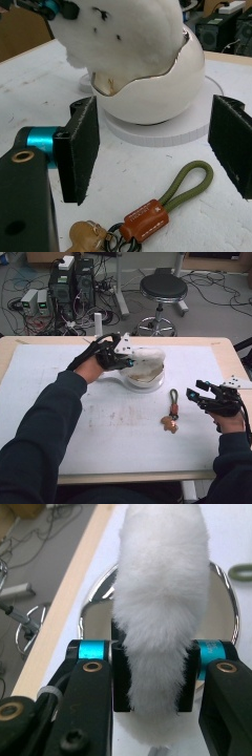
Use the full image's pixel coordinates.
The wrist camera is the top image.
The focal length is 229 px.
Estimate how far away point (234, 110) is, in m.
0.091
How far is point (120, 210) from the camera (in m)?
0.211
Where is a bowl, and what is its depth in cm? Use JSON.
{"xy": [161, 89], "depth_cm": 21.9}
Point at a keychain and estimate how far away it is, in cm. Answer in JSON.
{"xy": [161, 205], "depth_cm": 19.4}
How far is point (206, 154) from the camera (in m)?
0.246
